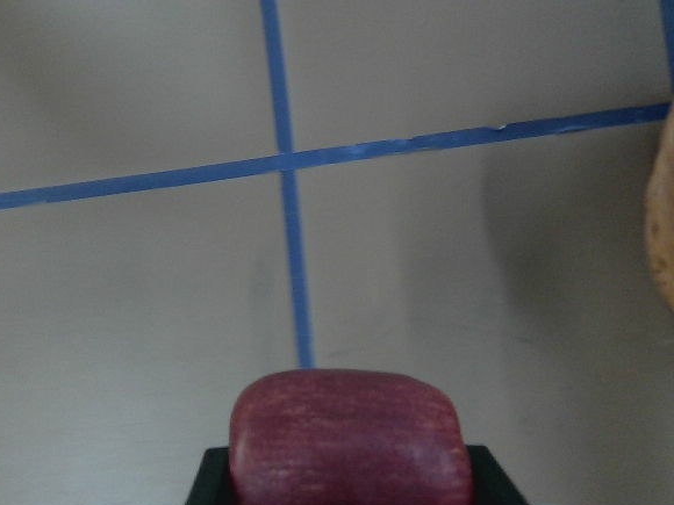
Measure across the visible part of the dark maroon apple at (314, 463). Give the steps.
True span ≈ 6.0 cm
Opposite edges: (230, 463), (468, 463)
Span in the image = 468 - 230 = 238 px
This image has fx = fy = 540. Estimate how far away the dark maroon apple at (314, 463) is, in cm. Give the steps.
Distance from the camera = focal length × true span / span in the image = 540 × 6.0 / 238 = 13.6 cm
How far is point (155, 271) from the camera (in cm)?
32.6
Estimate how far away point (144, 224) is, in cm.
32.7
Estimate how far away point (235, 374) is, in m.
0.324
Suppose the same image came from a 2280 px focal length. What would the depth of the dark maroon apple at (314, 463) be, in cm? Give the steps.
Distance from the camera = focal length × true span / span in the image = 2280 × 6.0 / 238 = 57.5 cm
